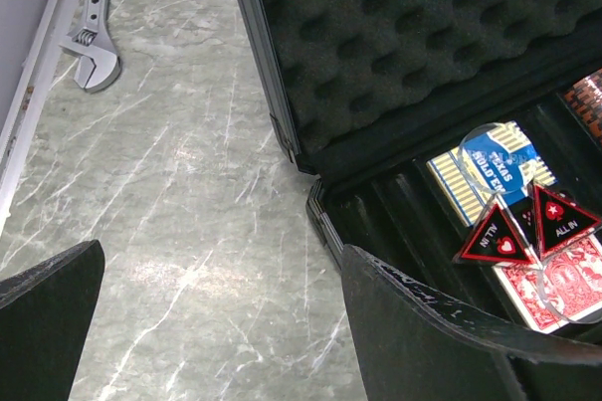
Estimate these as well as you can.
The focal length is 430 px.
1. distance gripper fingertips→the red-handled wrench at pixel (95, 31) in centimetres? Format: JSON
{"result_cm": 38.6}
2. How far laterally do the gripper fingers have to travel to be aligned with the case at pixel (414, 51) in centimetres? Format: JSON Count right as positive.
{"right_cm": 14.2}
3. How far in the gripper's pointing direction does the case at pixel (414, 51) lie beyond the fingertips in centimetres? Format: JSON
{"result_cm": 22.2}
